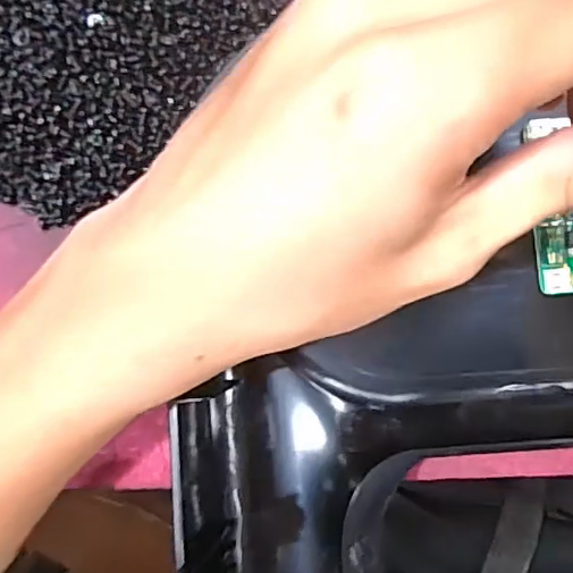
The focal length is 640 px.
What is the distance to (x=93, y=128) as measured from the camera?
0.227m

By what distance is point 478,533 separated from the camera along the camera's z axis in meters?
0.371

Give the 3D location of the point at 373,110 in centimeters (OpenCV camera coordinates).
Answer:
(1.4, -2.8, 9.9)

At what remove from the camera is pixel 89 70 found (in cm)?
22.1

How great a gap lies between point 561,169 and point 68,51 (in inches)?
6.54

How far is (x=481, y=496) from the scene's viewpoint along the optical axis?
1.205 feet

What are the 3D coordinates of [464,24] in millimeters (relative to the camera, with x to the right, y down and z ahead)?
(30, -44, 100)

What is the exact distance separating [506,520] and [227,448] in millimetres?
220

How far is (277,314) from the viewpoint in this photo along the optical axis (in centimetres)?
13.9

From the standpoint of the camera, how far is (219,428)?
218 millimetres

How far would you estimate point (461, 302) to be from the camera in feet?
0.750

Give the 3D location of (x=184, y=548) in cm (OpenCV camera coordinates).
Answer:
(-2.7, 7.3, 19.5)

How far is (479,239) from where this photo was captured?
13.4 cm

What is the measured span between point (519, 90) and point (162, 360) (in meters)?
0.096

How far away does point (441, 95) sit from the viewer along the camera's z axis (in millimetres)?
97
